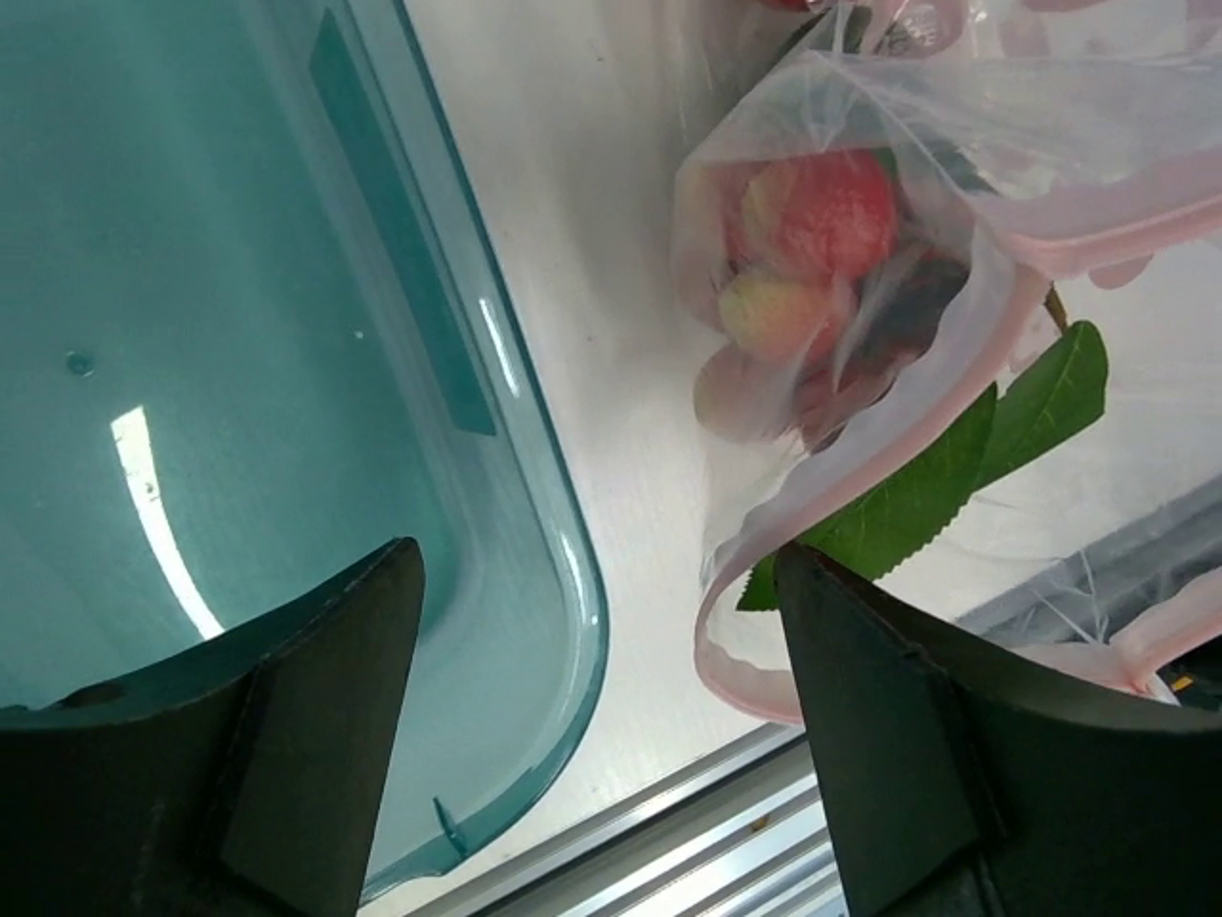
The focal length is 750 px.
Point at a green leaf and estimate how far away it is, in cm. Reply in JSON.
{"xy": [1054, 400], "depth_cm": 17.9}
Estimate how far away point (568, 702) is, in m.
0.246
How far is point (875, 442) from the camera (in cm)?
13.7
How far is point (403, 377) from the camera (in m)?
0.280
